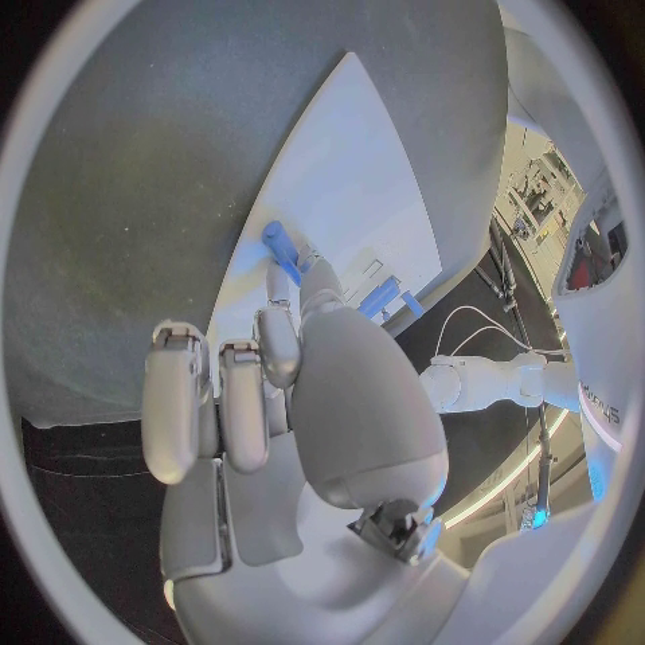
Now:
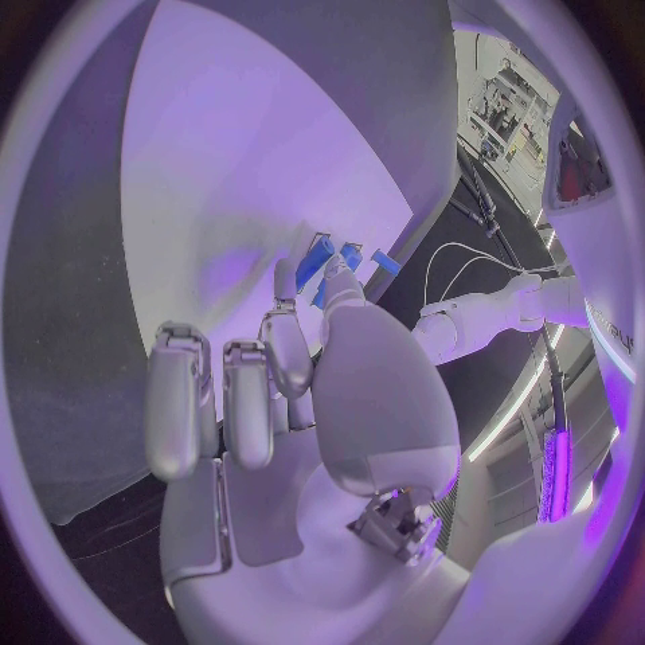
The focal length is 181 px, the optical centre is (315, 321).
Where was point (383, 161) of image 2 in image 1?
[431, 220]
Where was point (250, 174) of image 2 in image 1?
[351, 198]
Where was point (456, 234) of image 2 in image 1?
[476, 300]
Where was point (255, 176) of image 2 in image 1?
[353, 201]
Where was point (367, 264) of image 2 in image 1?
[397, 300]
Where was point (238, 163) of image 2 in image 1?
[347, 187]
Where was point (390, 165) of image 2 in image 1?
[435, 224]
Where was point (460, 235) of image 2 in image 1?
[479, 302]
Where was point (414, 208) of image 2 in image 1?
[444, 264]
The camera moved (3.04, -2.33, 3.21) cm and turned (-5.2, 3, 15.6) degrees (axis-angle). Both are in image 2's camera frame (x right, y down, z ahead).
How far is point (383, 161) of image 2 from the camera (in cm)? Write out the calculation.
Same point in image 1: (431, 220)
Lens distortion: too large to triangulate
Depth by eye ≈ 13.5 cm
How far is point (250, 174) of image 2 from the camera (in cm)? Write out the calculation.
Same point in image 1: (351, 198)
Lens distortion: too large to triangulate
Depth by eye ≈ 7.5 cm
